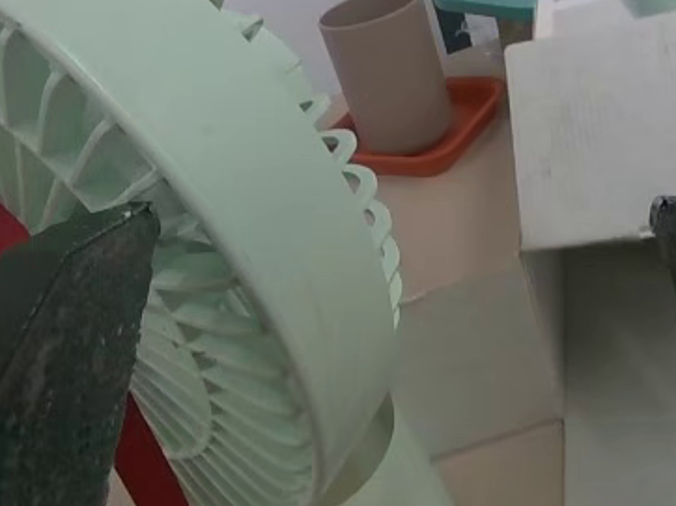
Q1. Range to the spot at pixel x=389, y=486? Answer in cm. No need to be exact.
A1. I'd estimate 23 cm.

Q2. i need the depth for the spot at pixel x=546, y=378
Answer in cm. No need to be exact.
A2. 28 cm, roughly.

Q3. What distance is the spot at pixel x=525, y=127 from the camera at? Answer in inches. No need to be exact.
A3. 10 in, roughly.

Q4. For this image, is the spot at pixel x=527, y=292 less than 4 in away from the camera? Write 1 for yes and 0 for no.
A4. 0

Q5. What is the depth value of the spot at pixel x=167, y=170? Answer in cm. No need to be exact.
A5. Close to 9 cm.

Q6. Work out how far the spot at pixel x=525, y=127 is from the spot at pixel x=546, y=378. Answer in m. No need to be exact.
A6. Straight line: 0.10 m.

